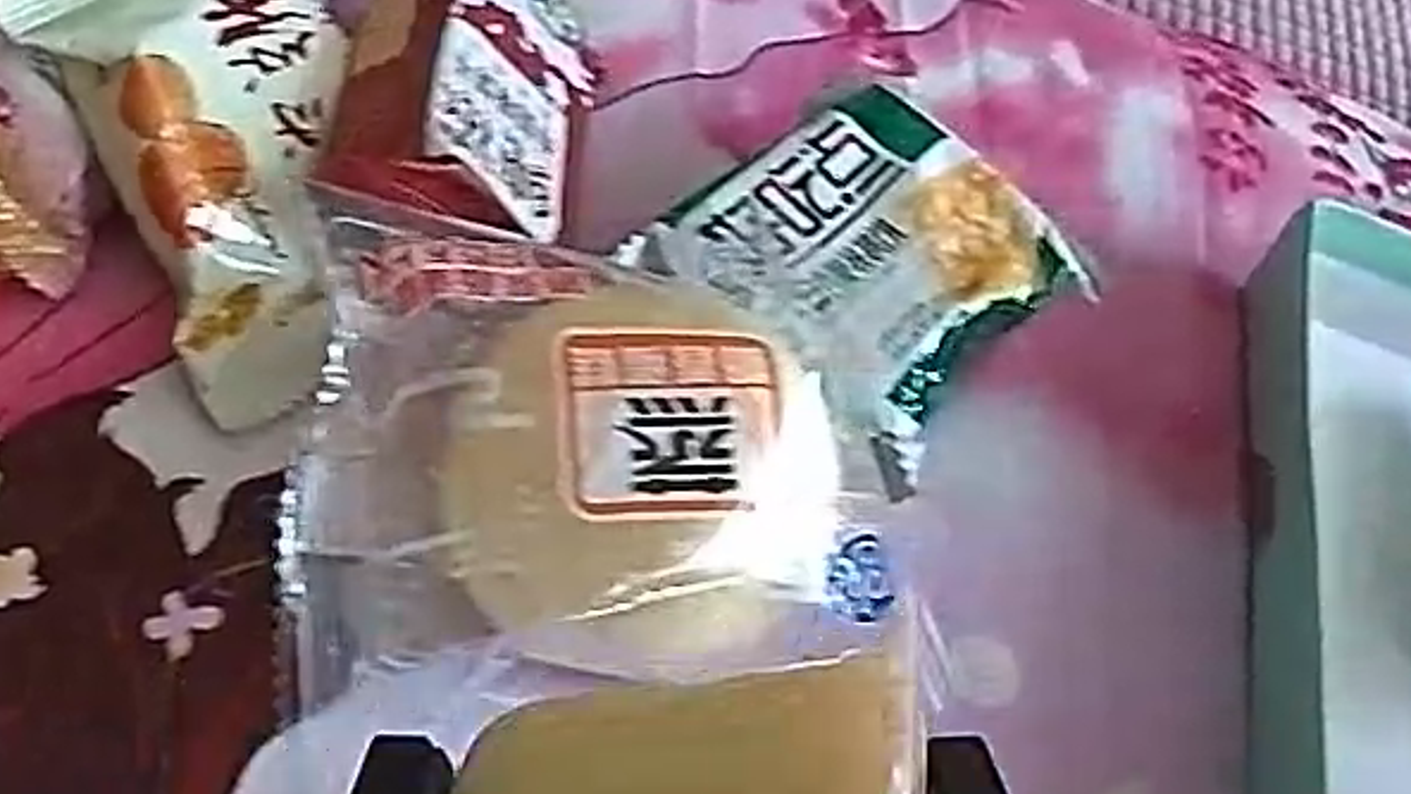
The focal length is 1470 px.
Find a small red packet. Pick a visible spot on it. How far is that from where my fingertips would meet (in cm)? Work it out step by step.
Where the fingertips would meet: pixel (661, 788), depth ~ 13.1 cm
Small red packet: pixel (463, 103), depth ~ 23.5 cm
Forward = object depth - fingertip depth = 23.5 - 13.1 = 10.4 cm
Right of the fingertips ~ -3.3 cm
Down from the fingertips ~ -8.4 cm
Straight-line distance = sqrt(forward**2 + right**2 + down**2) = sqrt(10.4**2 + (-3.3)**2 + (-8.4)**2) = 13.8 cm
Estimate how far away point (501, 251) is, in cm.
20.0
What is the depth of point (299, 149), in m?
0.238
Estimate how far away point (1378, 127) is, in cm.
35.1
